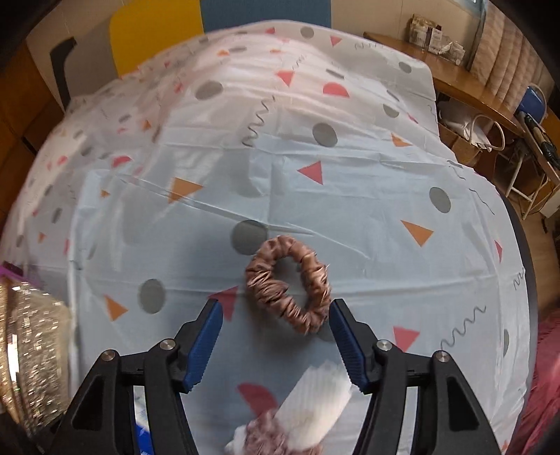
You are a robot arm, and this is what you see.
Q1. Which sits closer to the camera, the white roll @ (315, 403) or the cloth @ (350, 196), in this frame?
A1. Closer: the white roll

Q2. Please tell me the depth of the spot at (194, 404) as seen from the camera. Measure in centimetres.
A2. It's about 12.6 cm away.

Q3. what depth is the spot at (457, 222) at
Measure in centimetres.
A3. I'd say 16.4 cm.

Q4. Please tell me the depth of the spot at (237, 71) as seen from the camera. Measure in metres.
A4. 0.189 m, roughly.

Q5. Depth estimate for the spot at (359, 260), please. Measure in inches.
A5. Looks like 6.4 in.

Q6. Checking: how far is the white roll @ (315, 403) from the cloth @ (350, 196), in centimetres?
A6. Just about 16.7 cm.

